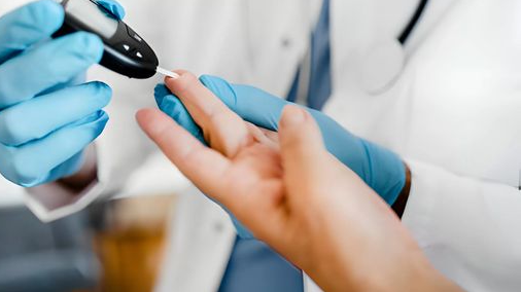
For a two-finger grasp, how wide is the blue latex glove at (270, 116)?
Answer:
98 mm
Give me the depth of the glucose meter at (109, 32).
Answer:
562 mm
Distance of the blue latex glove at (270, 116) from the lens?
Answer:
601 mm
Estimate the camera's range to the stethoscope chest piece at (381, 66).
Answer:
688 mm
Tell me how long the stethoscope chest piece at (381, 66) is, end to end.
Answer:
48 mm
